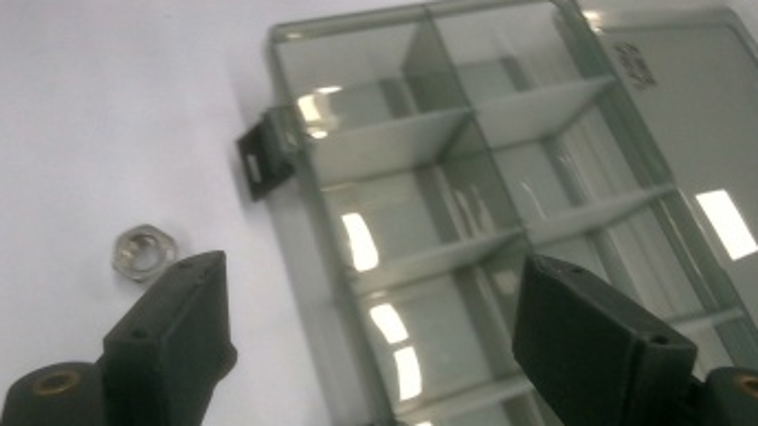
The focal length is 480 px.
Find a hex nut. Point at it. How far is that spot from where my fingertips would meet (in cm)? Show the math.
Where the fingertips would meet: at (366, 278), depth ≈ 11.2 cm
Hex nut: at (146, 247), depth ≈ 18.3 cm
Ahead = object depth - fingertip depth = 18.3 - 11.2 = 7.1 cm
Right of the fingertips ≈ -7.9 cm
Down from the fingertips ≈ -0.8 cm
Straight-line distance = √(ahead² + right² + down²) = √(7.1² + (-7.9)² + (-0.8)²) = 10.7 cm
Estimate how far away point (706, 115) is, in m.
0.239
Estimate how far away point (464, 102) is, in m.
0.176
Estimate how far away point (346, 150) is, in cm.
17.4
